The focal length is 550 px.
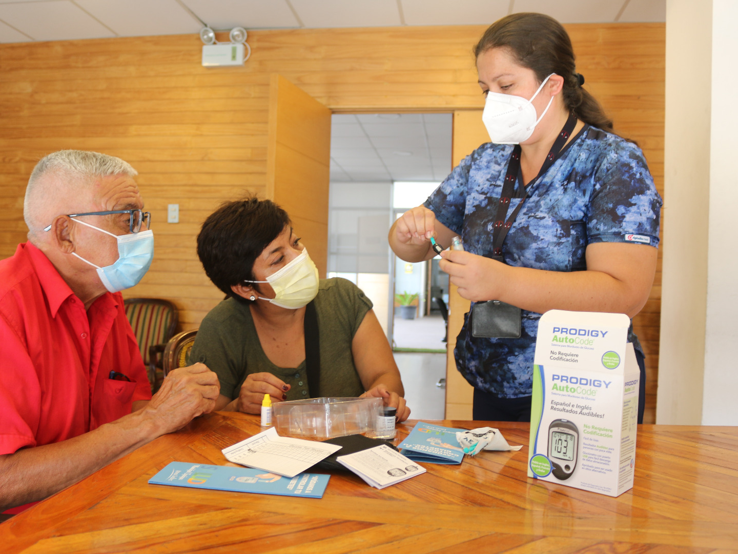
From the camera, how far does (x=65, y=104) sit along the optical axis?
464 cm

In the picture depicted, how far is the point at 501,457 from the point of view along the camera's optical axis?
41.1 inches

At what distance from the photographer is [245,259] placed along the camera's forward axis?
67.7 inches

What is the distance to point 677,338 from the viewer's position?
2507mm

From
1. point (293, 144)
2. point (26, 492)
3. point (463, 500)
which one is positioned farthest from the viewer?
point (293, 144)

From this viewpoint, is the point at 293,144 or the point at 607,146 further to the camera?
the point at 293,144

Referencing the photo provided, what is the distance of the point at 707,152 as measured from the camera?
88.0 inches

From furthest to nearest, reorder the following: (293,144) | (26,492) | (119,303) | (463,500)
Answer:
(293,144) > (119,303) > (26,492) > (463,500)

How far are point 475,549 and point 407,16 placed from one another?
161 inches

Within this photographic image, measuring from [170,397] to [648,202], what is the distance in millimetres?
1126

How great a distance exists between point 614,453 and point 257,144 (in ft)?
13.2

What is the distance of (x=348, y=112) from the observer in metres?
4.37

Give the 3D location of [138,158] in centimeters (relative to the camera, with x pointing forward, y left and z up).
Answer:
(454, 192, 98)

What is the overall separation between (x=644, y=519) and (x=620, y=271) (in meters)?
0.56

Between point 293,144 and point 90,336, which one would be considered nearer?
point 90,336

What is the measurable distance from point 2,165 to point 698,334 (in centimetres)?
528

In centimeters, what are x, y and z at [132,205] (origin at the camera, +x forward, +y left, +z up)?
(152, 66, 20)

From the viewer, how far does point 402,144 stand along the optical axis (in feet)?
23.5

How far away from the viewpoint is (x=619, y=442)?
0.84m

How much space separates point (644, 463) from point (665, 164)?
2.01 meters

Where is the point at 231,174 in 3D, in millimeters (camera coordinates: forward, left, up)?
(4443, 1111, 828)

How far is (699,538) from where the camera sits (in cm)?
73
